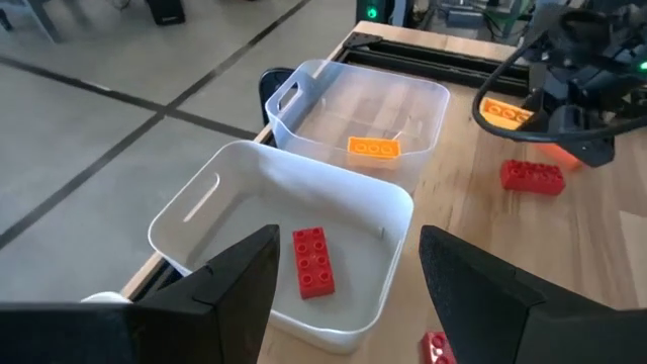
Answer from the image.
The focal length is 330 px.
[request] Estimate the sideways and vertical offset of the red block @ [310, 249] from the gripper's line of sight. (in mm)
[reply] 25 left, 108 down
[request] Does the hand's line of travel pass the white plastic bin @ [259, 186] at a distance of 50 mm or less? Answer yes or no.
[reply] No.
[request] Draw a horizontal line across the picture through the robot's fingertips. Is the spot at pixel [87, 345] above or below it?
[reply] Below.
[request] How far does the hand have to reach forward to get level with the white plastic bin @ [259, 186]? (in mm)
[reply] 247
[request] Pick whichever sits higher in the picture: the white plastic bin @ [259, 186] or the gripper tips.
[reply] The white plastic bin @ [259, 186].
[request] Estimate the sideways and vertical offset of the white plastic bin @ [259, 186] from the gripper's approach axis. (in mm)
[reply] 85 left, 71 down
